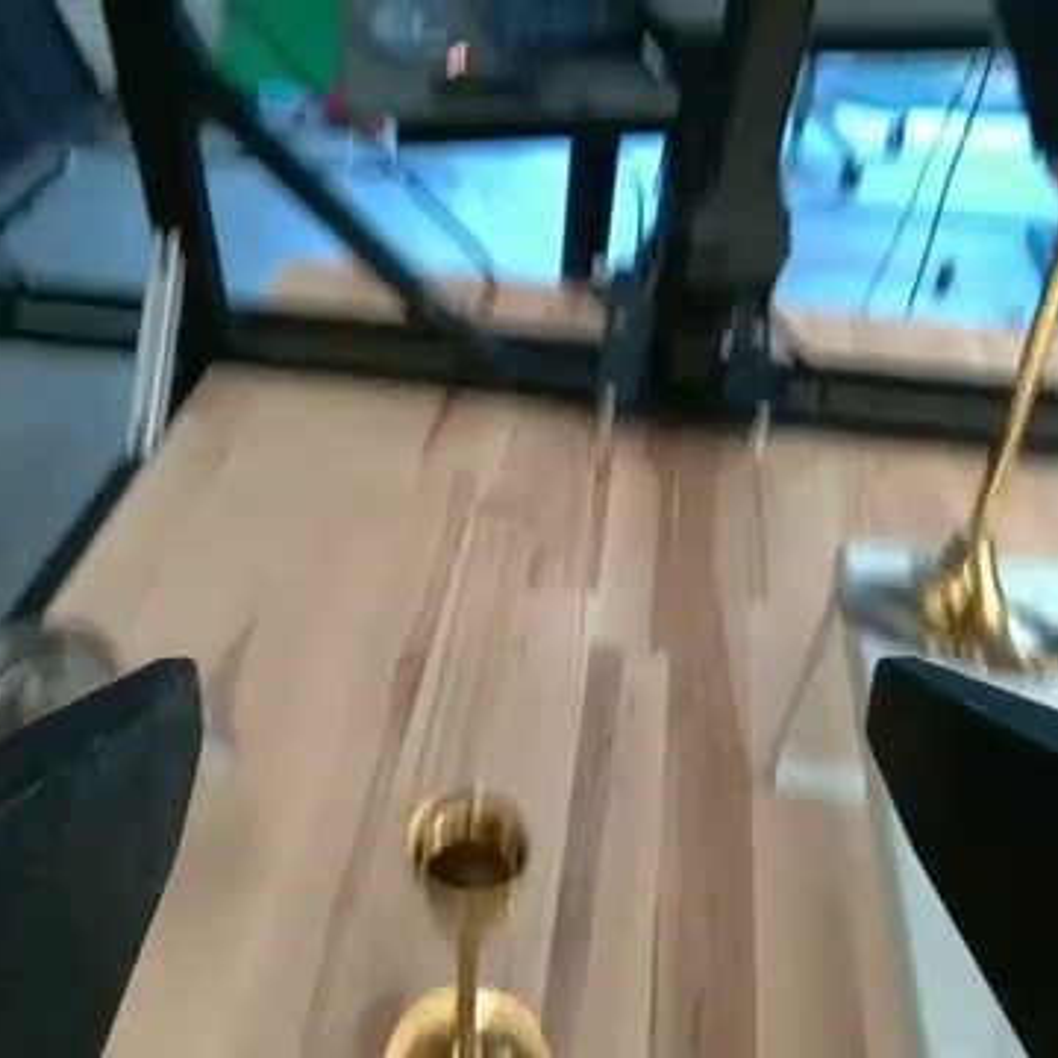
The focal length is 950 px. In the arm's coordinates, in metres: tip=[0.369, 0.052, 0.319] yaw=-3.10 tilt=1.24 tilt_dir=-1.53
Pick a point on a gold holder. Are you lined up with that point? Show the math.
Gold holder: pixel (938, 606)
Going straight down, the gripper lands: below the picture
Gap right in the picture ≈ 0.127 m
Gap up in the picture ≈ 0.128 m
Picture right, in the arm's axes = (cos(yaw), sin(yaw)) = (cos(-3.10), sin(-3.10)) = (-0.999, -0.042)
Picture up, in the arm's axes = (-sin(yaw), cos(yaw)) = (0.042, -0.999)
Move = gap right * picture right + gap up * picture up = 0.127 * (-0.999, -0.042) + 0.128 * (0.042, -0.999) = (-0.121, -0.133) m
Goal = tip + move = (0.369, 0.052) + (-0.121, -0.133) = (0.248, -0.081) m
Length of the move = sqrt((-0.121)^2 + (-0.133)^2) = 0.180 m
Lined up (within 0.02 m)? 0.180 >= 0.02, so no
